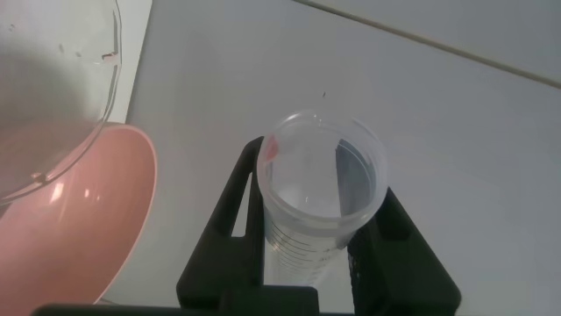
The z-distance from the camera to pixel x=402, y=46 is 276 millimeters.
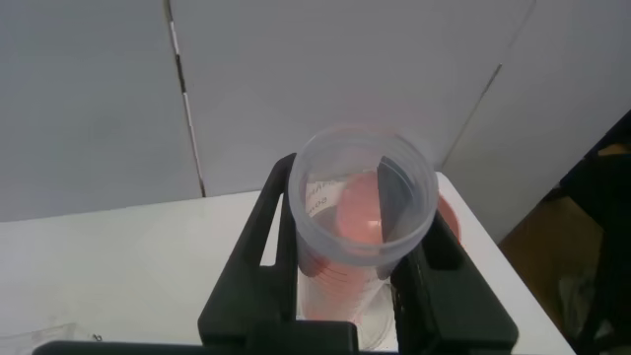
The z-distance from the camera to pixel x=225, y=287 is 74 millimeters.
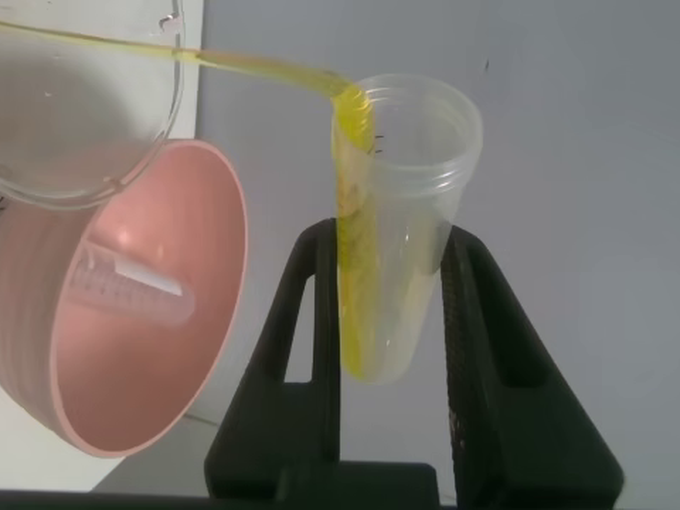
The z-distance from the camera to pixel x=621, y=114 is 273 millimeters.
